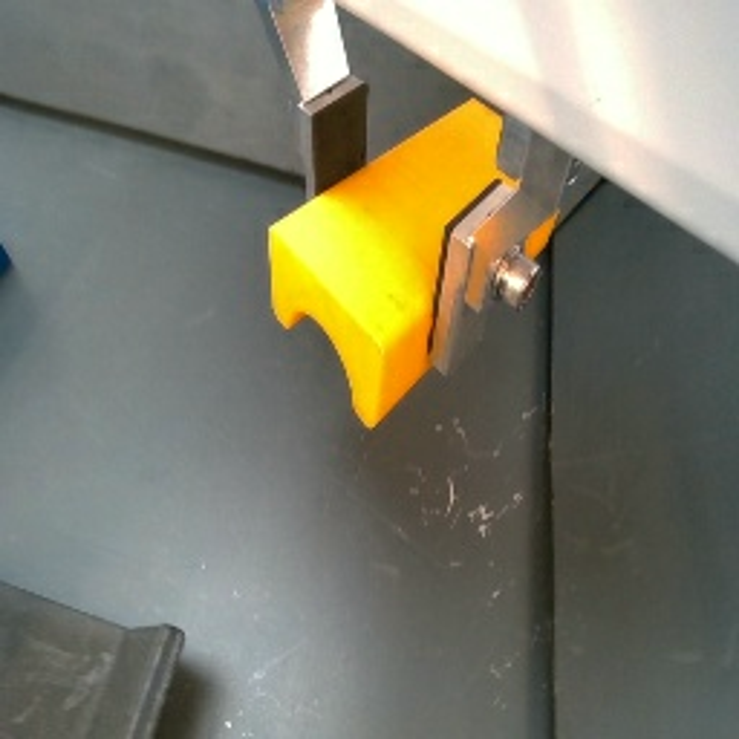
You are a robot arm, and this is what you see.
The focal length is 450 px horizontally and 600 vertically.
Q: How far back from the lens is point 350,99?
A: 135 mm
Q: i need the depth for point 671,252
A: 200 mm
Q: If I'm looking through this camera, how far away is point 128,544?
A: 178 mm
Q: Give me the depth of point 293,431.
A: 205 mm
